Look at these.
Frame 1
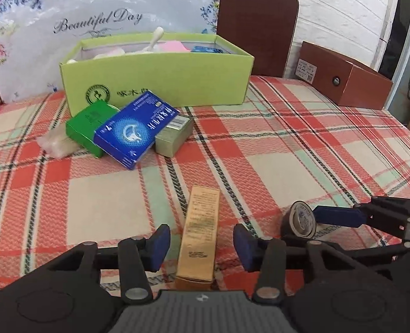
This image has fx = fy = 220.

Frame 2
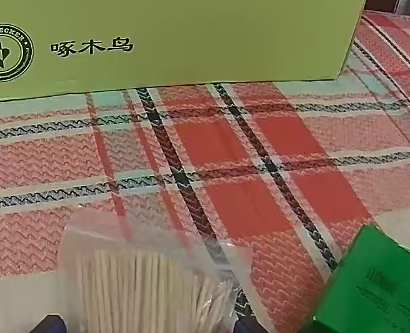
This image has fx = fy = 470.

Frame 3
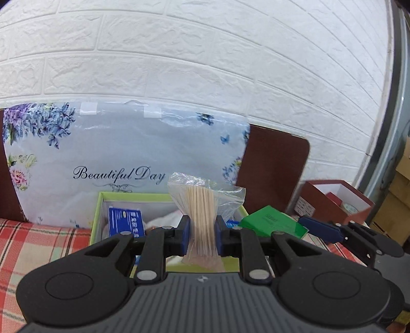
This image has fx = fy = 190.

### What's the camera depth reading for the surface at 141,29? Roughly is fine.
23 cm

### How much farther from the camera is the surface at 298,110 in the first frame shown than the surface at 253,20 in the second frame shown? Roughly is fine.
12 cm

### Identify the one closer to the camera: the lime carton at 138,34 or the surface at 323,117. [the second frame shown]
the lime carton at 138,34

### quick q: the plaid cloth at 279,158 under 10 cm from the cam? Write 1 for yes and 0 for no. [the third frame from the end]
0

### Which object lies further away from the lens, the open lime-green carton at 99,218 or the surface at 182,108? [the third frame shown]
the surface at 182,108

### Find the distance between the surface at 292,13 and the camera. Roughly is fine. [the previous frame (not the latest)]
28 cm

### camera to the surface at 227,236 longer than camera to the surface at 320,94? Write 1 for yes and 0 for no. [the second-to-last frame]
0

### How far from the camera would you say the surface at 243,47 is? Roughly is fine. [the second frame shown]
28 cm

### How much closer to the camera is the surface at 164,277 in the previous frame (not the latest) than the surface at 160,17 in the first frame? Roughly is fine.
19 cm

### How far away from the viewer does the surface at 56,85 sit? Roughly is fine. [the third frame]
22 cm

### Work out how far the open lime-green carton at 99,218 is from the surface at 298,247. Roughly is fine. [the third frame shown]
29 cm

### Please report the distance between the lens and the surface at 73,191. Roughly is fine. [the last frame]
30 cm

